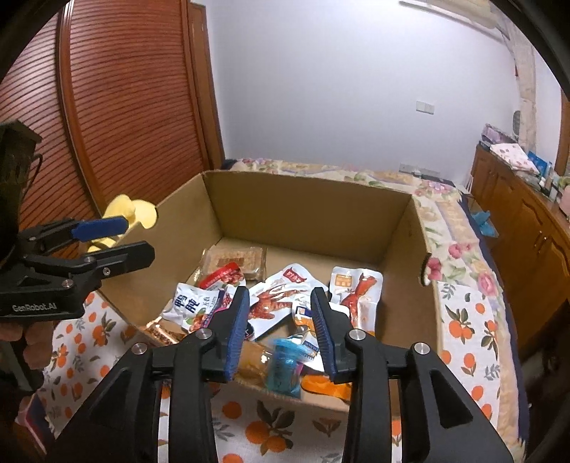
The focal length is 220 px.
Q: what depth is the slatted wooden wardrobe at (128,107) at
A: I'd say 62.6 centimetres.
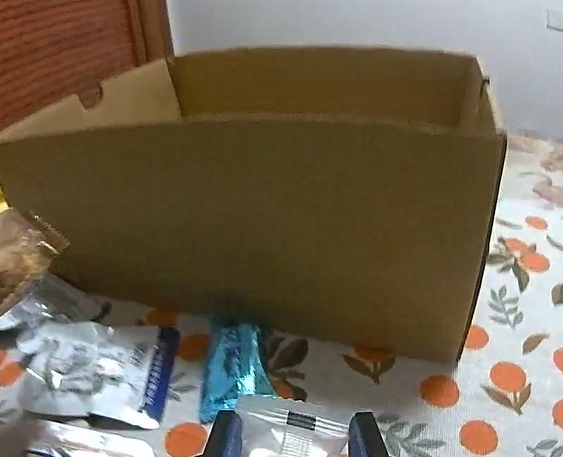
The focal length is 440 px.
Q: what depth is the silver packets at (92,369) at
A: I'd say 20.4 centimetres.
